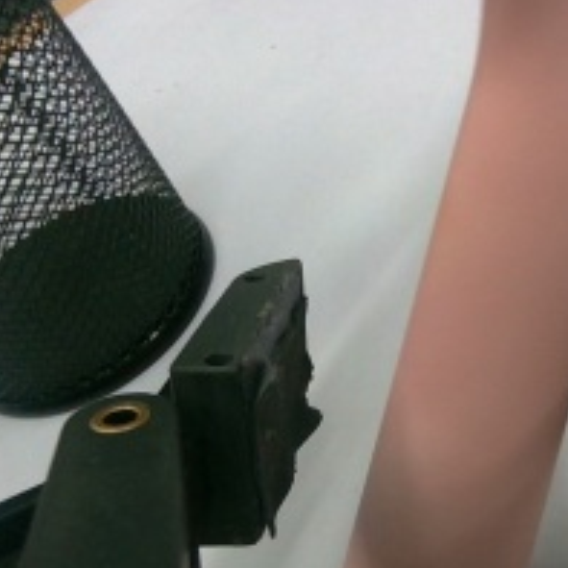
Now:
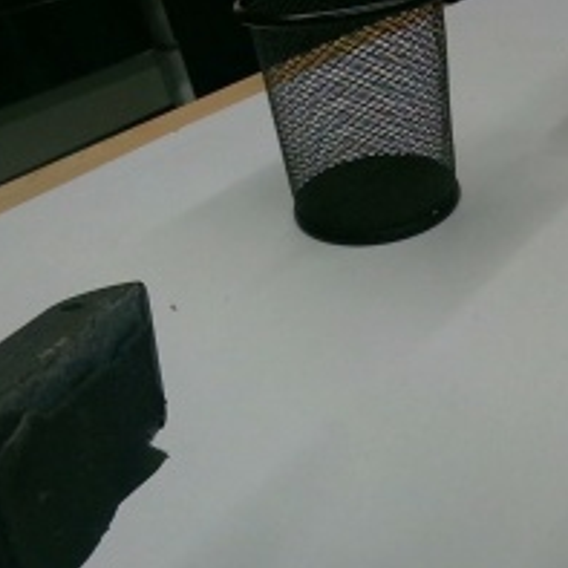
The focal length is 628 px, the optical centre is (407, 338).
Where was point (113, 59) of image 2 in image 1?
out of view
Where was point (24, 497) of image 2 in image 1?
on the gripper
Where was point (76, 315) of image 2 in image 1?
on the gripper
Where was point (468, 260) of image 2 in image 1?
hidden
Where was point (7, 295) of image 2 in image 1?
out of view
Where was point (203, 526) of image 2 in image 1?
out of view
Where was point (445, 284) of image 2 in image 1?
hidden
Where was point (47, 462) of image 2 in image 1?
on the gripper
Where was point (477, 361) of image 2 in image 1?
out of view
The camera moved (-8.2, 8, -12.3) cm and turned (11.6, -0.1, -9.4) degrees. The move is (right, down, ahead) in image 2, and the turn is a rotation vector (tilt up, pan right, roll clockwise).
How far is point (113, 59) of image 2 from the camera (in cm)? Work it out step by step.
Match in image 1: out of view, so can't triangulate
Depth by eye ≈ 166.0 cm
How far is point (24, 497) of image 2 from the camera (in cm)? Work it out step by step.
Match in image 1: it moves with the camera, so can't triangulate
Depth by eye ≈ 6.0 cm
